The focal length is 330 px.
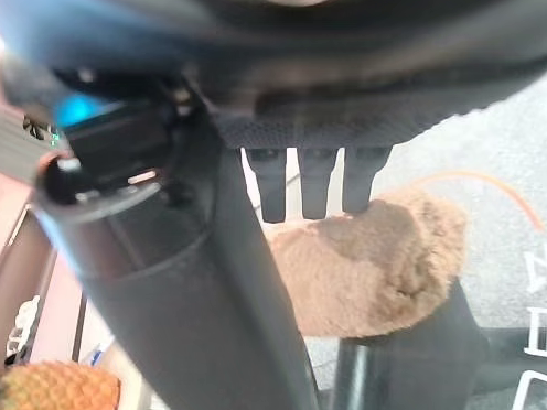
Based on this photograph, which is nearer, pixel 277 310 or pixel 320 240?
pixel 277 310

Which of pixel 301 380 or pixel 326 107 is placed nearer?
pixel 326 107

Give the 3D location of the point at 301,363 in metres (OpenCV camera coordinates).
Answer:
(0.007, 0.040, 0.081)

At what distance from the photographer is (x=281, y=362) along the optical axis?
0.234 feet

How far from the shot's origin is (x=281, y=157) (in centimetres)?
12.0

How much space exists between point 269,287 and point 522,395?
0.16 m

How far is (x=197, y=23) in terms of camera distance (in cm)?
4.4

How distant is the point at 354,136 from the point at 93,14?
1.77 inches

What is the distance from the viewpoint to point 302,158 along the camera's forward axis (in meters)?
0.11

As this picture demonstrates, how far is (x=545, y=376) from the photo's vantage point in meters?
0.14

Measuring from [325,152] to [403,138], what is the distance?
3.9 cm

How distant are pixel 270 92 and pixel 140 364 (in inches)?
2.22

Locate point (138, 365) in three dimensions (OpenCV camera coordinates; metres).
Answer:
(-0.027, 0.032, 0.064)

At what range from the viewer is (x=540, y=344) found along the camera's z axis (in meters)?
0.15

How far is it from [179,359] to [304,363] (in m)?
0.04

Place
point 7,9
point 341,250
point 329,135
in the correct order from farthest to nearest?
point 341,250
point 329,135
point 7,9

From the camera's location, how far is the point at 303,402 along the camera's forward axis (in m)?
0.08

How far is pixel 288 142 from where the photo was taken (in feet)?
0.23

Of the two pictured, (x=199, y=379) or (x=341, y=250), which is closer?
(x=199, y=379)

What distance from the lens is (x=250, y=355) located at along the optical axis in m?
0.07

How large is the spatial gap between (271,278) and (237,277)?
0.01 metres

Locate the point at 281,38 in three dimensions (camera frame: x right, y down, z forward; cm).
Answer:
(0.1, -2.2, 4.6)

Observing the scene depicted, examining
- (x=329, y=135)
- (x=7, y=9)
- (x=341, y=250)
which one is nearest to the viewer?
(x=7, y=9)
